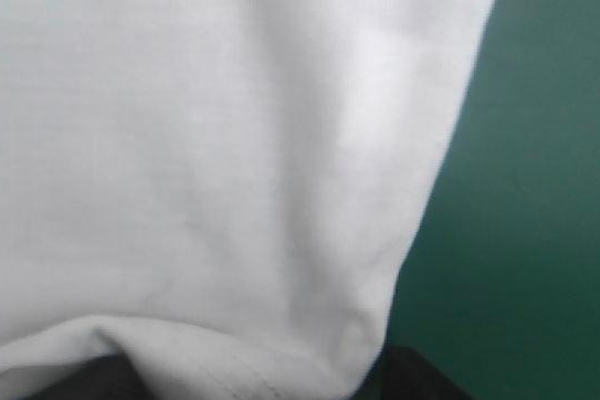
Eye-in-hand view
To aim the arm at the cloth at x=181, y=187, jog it 16 mm left and 45 mm up.
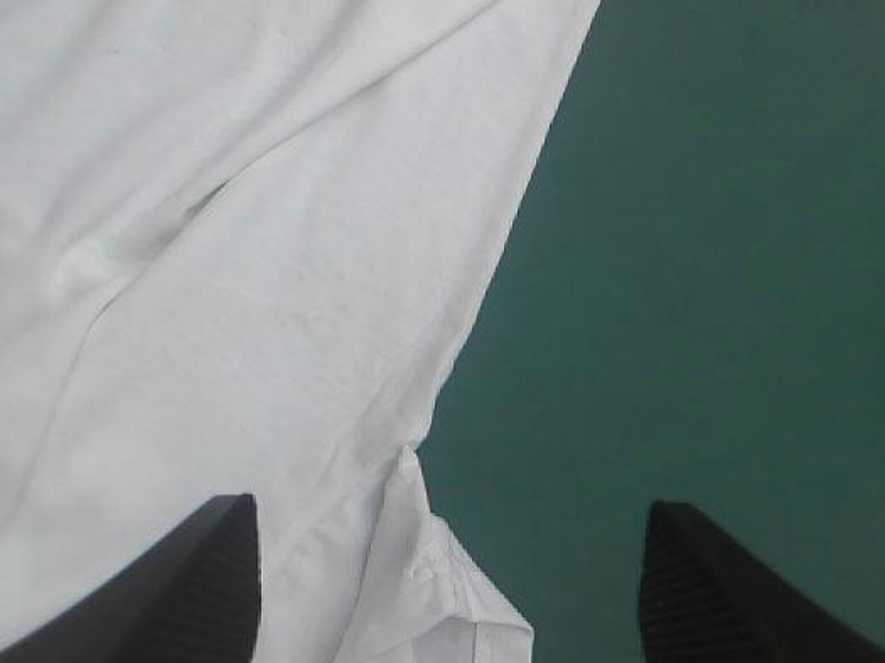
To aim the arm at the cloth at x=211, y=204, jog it 93 mm left and 6 mm up.
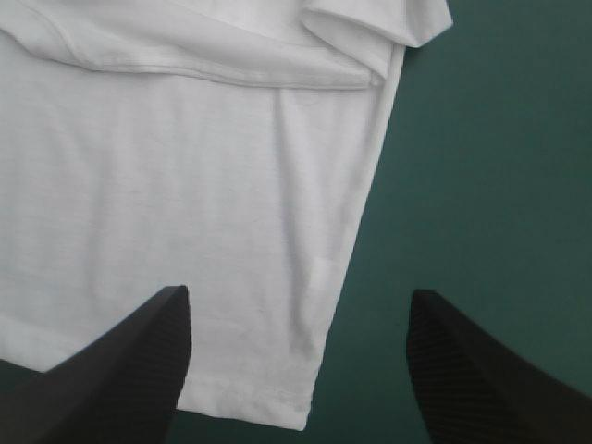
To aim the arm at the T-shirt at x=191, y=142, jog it 66 mm left and 6 mm up.
